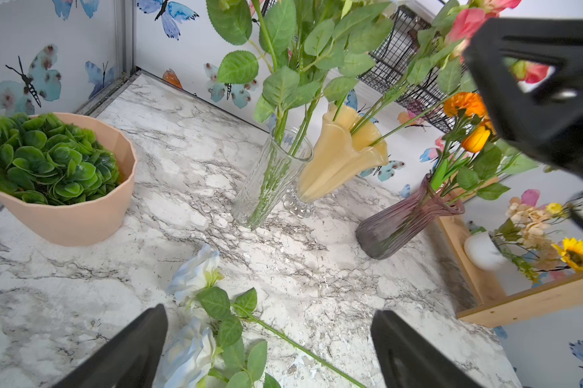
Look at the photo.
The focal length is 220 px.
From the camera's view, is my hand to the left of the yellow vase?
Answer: yep
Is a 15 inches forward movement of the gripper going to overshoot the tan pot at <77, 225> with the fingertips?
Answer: yep
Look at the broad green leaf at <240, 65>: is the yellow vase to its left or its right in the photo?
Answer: right
